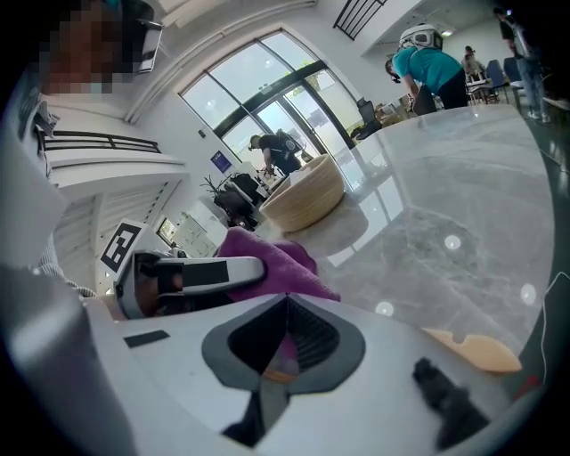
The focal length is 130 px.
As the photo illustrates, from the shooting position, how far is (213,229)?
2.752m

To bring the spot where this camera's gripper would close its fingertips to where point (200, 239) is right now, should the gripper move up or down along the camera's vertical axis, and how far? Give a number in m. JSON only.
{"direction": "down", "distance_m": 0.224}

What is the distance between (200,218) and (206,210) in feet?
0.797

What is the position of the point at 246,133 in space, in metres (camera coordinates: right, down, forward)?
(-1.023, -2.320, 2.847)

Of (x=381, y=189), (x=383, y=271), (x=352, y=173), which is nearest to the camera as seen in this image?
(x=383, y=271)

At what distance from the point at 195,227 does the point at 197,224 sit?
8.7 centimetres

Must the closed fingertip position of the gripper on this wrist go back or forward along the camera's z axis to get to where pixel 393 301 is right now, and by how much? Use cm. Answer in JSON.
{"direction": "back", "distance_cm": 2.1}

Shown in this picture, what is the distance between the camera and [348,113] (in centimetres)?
281.6

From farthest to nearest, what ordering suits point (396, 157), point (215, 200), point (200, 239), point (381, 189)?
point (200, 239) > point (215, 200) > point (396, 157) > point (381, 189)

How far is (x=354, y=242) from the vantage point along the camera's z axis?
0.170m

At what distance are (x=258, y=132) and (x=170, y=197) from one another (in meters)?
2.788

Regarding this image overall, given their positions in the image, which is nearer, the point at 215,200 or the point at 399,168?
the point at 399,168

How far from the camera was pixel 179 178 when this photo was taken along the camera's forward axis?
2.537m

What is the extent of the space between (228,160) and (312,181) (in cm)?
320.6

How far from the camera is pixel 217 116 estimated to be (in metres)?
2.535

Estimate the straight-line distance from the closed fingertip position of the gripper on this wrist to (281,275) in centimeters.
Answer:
1.5

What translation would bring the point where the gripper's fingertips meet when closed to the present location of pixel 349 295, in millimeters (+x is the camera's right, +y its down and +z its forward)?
(68, 15, 13)

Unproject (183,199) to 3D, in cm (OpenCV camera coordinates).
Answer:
(-263.5, -71.2, 285.6)

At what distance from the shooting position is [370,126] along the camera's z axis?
218.7 centimetres

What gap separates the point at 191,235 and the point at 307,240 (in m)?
3.404

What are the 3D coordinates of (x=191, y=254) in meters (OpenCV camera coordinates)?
(-2.407, 0.677, 2.936)

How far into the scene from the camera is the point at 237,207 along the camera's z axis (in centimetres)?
241.7

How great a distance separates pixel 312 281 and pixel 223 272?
7.9cm

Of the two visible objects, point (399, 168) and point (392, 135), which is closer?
point (399, 168)

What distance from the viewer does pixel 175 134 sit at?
2.311 meters

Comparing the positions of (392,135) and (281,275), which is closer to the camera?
(281,275)

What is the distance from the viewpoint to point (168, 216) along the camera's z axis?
9.634 feet
